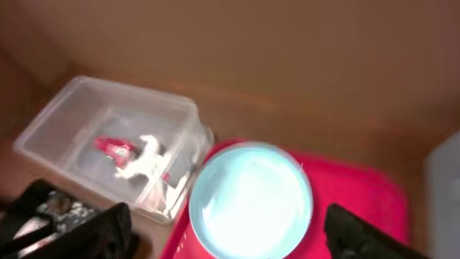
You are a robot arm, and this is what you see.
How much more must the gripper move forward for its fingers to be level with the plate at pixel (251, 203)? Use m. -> 0.21 meters
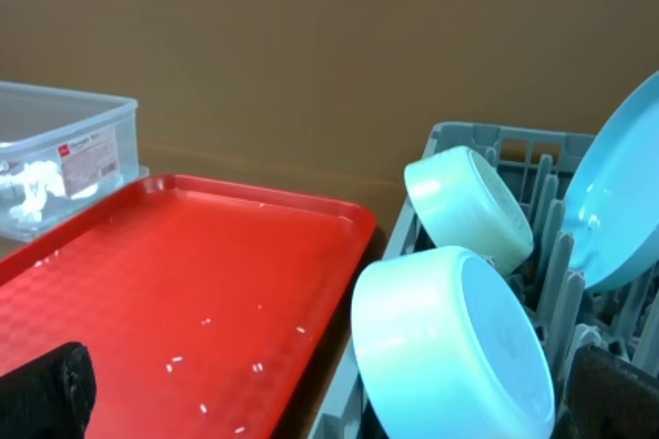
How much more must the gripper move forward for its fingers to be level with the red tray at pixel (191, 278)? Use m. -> 0.30 meters
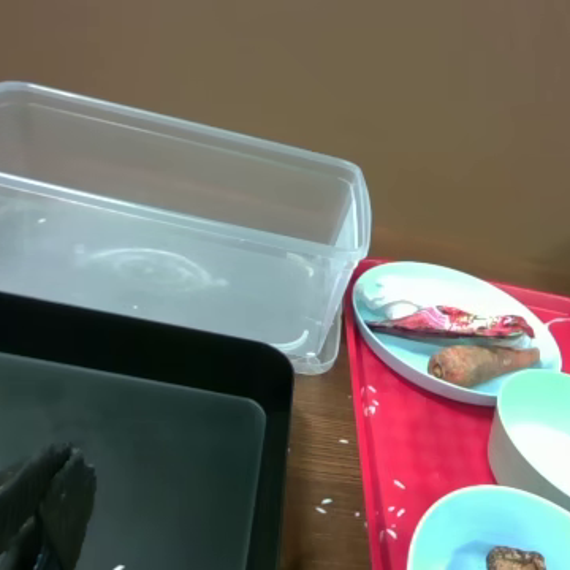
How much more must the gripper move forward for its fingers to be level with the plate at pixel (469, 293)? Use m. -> 0.38 meters
